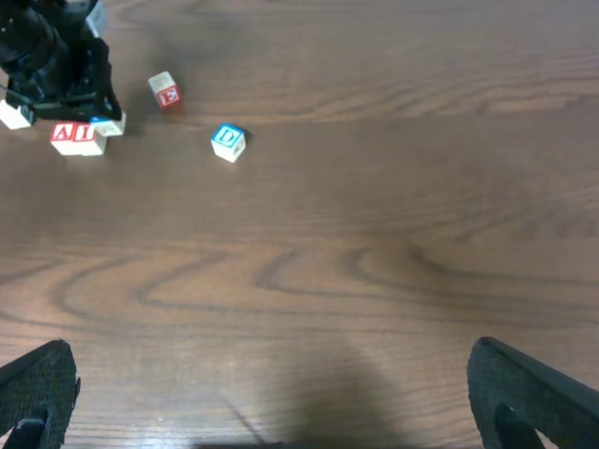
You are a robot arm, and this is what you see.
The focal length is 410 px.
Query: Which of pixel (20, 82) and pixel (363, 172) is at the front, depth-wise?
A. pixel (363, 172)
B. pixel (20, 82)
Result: B
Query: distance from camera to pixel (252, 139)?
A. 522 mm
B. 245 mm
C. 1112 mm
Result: A
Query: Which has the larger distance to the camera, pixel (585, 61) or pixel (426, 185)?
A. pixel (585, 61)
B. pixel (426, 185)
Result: A
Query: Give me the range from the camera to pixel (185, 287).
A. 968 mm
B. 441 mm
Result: B
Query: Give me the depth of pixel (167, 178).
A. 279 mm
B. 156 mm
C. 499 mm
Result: C
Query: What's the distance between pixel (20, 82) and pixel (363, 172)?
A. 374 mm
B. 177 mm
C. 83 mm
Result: A
